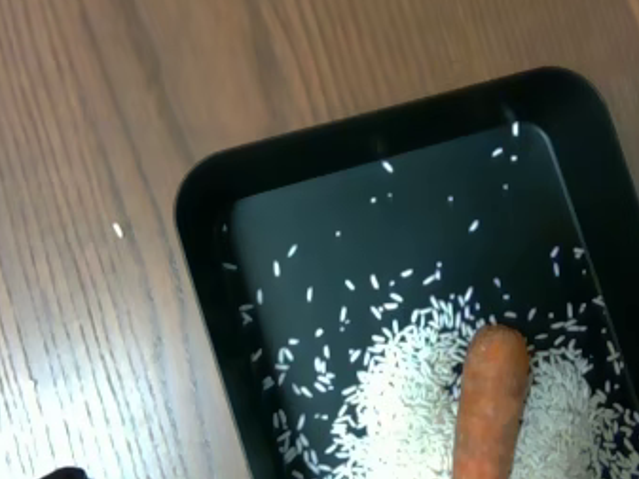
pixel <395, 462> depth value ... 266 millimeters
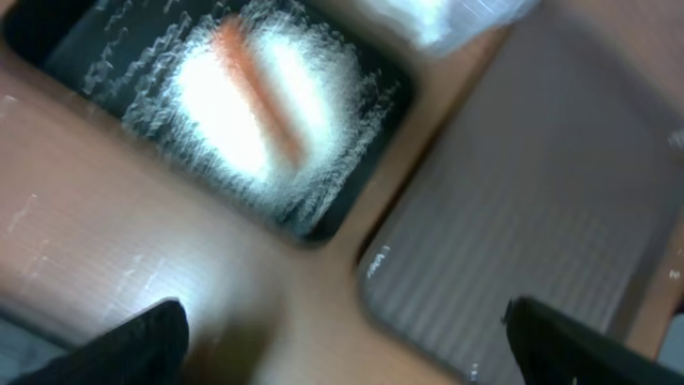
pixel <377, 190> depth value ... 325 millimeters
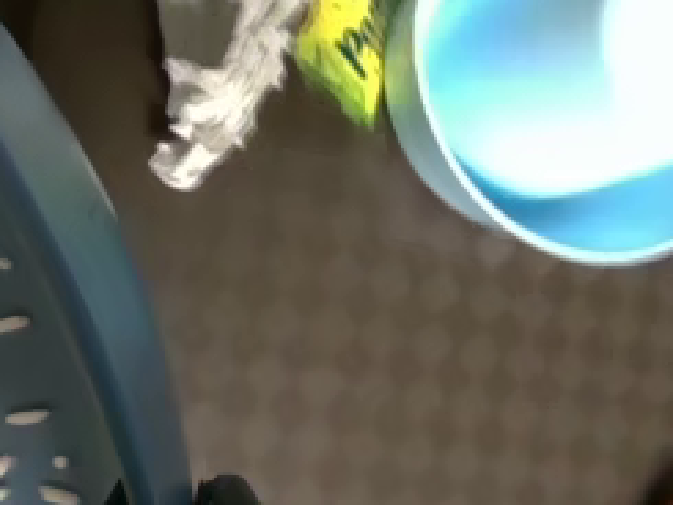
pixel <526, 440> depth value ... 316 millimeters
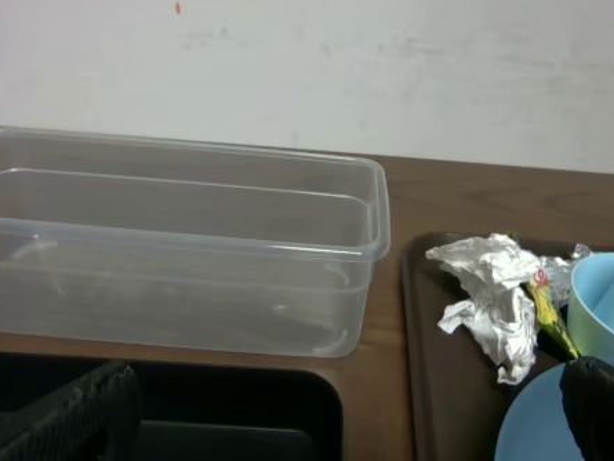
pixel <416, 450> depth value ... 249 millimeters
